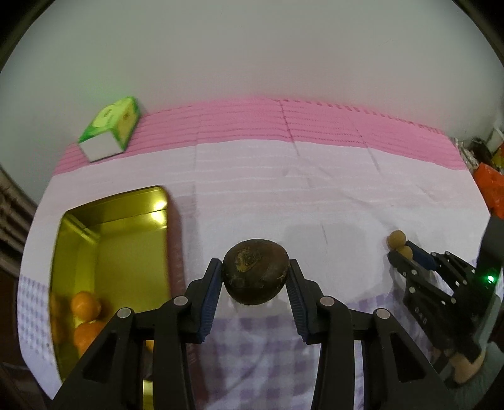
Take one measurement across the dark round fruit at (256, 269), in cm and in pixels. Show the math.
True size ≈ 4.0 cm
Endpoints: (256, 238), (256, 305)
Size in the image = 305 - 238 = 67 px
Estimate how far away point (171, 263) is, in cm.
15.0
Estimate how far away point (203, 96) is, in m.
0.349
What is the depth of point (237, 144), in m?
0.288
